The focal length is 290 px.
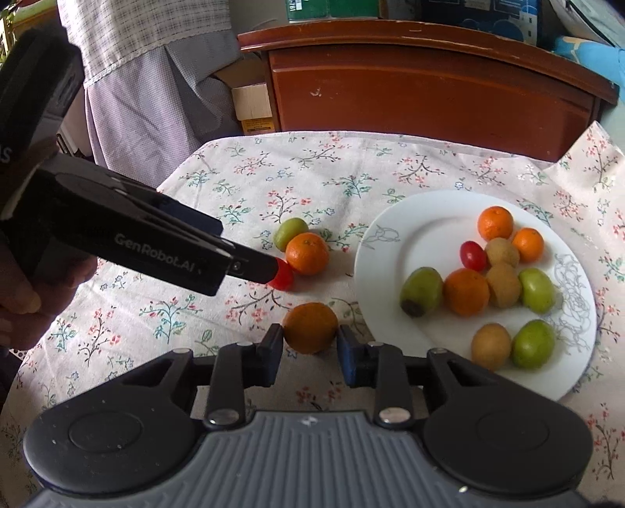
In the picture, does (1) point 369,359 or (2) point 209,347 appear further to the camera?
(2) point 209,347

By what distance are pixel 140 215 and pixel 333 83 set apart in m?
0.306

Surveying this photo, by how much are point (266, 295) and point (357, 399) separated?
10.0 cm

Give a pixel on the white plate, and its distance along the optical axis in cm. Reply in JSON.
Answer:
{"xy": [425, 222], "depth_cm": 23.1}

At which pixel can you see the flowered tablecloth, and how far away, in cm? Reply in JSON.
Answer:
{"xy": [351, 172], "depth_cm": 31.2}

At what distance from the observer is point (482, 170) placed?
0.291m

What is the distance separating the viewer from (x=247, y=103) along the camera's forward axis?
48.9 centimetres

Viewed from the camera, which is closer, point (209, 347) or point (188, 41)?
point (209, 347)

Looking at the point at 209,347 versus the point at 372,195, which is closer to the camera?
the point at 209,347

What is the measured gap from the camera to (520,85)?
0.716ft

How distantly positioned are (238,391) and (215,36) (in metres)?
0.660

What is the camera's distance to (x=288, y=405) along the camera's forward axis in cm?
15.3

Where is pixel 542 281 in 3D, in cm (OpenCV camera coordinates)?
(16.0, 1.3, 15.2)

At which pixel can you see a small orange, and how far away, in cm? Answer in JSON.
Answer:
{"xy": [310, 327], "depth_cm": 13.5}

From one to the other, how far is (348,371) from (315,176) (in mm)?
251

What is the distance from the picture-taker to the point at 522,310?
0.542 feet

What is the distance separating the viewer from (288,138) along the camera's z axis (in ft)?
1.240

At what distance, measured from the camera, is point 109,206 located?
0.086 metres

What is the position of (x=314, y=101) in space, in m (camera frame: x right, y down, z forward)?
(0.008, -0.211, 0.338)

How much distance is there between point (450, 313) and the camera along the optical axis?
174 millimetres
